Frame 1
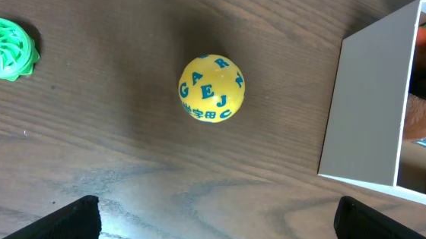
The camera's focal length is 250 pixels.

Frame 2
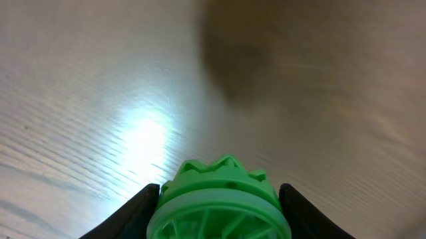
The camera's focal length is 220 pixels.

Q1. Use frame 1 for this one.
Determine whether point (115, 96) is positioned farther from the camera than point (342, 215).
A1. Yes

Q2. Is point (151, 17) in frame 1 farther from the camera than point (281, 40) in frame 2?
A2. Yes

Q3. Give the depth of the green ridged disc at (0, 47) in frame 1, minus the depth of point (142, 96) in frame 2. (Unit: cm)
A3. 2.8 centimetres

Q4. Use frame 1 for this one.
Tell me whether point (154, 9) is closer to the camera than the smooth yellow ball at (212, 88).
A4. No

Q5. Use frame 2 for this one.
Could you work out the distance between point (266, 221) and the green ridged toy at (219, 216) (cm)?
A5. 1.6 centimetres

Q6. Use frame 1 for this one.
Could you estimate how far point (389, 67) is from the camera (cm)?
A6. 24.4 centimetres

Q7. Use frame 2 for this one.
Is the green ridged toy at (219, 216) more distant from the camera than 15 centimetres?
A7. No

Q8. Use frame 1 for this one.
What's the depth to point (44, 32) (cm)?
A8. 24.5 centimetres

